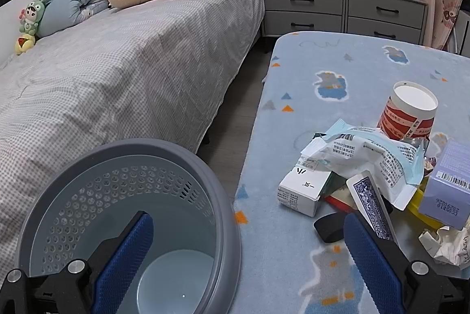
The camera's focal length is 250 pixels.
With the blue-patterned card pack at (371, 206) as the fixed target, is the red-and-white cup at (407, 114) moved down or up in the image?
down
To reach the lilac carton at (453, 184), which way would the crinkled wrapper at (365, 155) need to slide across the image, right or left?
right
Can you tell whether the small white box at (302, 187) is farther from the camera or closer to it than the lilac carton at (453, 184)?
farther
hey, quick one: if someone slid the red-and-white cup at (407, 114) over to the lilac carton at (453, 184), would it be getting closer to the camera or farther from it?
closer
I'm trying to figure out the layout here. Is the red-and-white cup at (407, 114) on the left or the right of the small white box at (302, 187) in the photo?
right
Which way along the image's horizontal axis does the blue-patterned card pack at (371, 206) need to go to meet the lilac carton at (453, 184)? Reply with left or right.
right
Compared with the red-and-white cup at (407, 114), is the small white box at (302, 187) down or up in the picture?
down
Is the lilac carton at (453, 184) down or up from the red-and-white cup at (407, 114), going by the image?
down
